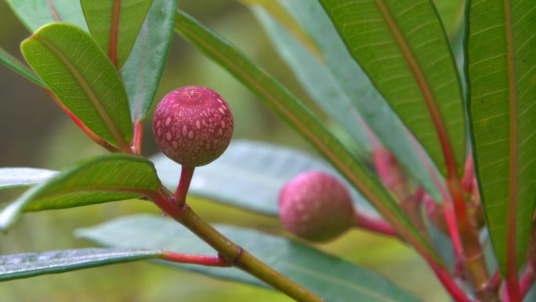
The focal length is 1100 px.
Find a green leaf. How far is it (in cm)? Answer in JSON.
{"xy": [300, 124], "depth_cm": 20.8}
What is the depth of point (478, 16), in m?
0.169
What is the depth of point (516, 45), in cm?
17.4
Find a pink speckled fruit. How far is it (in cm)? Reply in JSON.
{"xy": [193, 125], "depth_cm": 17.0}
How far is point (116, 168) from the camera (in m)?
0.160
